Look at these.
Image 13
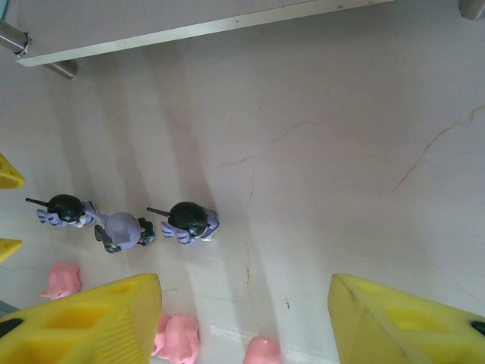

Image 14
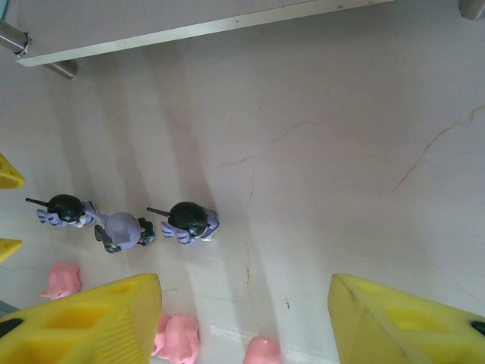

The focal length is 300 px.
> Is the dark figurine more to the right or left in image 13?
left
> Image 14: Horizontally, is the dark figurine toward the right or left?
left
